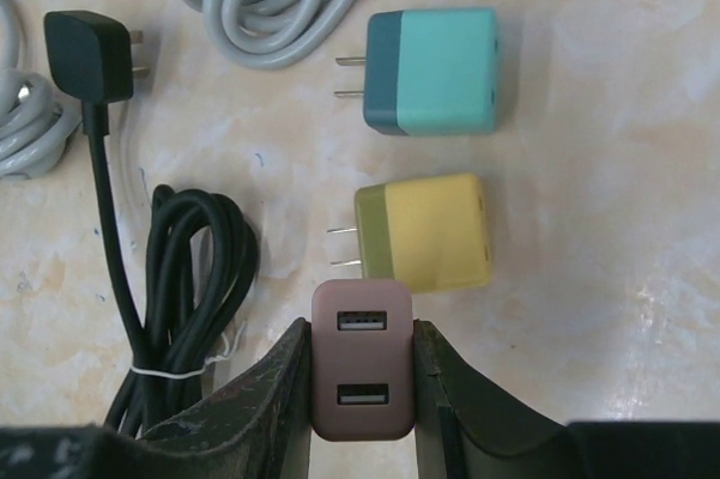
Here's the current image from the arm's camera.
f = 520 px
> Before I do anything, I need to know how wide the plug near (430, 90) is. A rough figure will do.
5 centimetres
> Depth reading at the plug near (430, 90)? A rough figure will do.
18 centimetres
